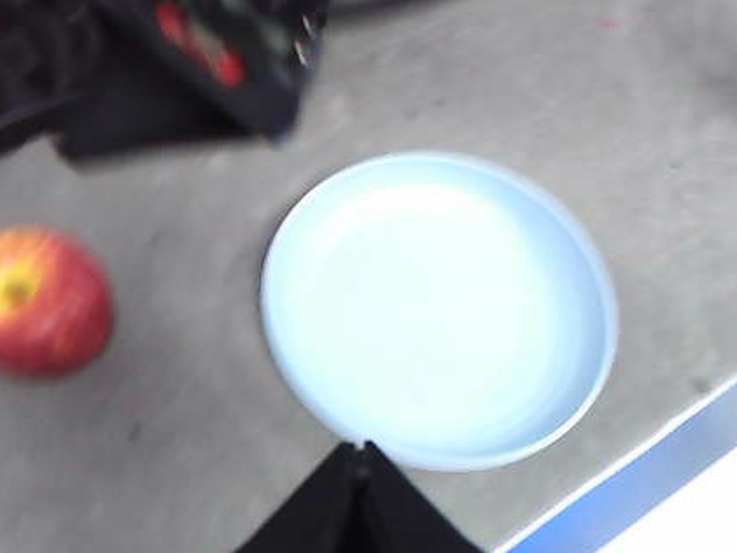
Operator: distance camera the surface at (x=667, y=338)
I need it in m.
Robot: 0.473 m
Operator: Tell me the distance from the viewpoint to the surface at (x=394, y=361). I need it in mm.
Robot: 439 mm
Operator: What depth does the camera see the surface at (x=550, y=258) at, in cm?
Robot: 47.8 cm
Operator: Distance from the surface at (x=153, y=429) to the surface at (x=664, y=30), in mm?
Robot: 463 mm
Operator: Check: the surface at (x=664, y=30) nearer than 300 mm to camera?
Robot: nope
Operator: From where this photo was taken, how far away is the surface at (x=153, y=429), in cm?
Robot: 40.9 cm
